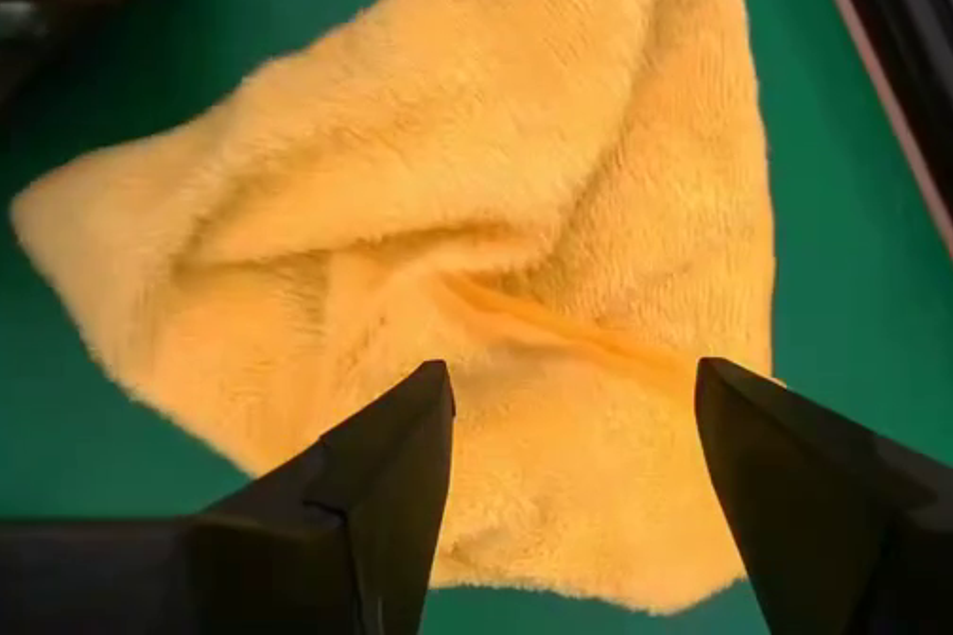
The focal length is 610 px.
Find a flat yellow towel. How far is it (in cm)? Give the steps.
Position in the image: (458, 239)
Opposite edges: (50, 284), (772, 284)
Size in the image = 772 - 50 = 722 px
Physical size ≈ 21.1 cm
Distance = focal length × physical size / size in the image = 610 × 21.1 / 722 = 17.8 cm
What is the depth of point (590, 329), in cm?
17.8
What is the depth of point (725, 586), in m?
0.195
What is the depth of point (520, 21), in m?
0.183
